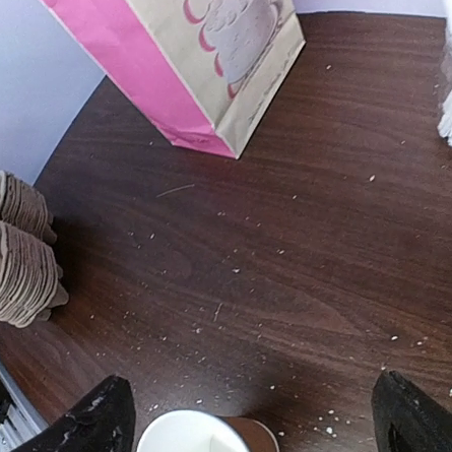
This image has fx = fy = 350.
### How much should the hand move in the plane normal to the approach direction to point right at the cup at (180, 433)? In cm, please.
To center the cup at (180, 433) on the tool axis, the gripper moves 4.5cm to the left and 11.8cm down.

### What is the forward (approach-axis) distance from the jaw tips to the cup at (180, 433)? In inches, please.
Moving straight along its axis, the tool tip reaches the level of the cup at (180, 433) after 2.1in.

